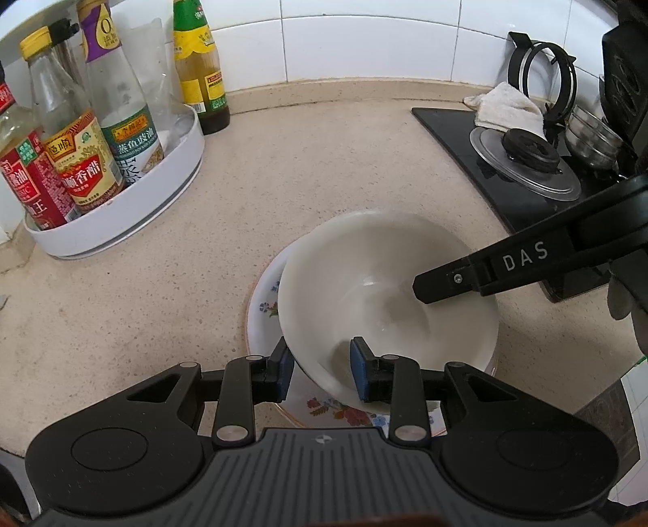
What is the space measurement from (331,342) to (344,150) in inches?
11.80

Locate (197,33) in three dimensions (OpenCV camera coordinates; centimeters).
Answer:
(-17.3, -33.4, 29.8)

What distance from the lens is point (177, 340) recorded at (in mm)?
224

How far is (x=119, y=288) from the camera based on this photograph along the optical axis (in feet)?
0.839

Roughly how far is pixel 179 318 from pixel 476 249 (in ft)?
0.931

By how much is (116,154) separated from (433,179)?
37.3cm

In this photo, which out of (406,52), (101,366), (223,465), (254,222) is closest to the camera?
(223,465)

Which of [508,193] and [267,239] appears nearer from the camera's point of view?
[267,239]

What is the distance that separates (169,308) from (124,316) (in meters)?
0.051

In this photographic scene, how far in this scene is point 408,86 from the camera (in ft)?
1.564

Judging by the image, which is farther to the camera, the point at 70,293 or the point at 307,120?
the point at 307,120

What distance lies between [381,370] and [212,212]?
273 millimetres

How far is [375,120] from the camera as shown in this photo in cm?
43.8

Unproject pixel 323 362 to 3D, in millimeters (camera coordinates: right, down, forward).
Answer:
(1, 42, 137)

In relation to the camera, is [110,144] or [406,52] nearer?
[110,144]

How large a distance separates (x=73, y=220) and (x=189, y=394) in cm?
31.9

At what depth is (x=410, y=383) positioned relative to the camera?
82 millimetres

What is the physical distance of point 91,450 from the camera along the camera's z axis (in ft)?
0.141

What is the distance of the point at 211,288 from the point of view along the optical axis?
0.253m

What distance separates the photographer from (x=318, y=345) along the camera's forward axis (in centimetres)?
14.5

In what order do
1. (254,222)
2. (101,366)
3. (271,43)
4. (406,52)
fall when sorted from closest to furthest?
(101,366)
(254,222)
(271,43)
(406,52)

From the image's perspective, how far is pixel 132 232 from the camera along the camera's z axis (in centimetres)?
29.7

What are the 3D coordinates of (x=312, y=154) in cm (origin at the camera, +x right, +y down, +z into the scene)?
(-1.2, -15.4, 37.5)
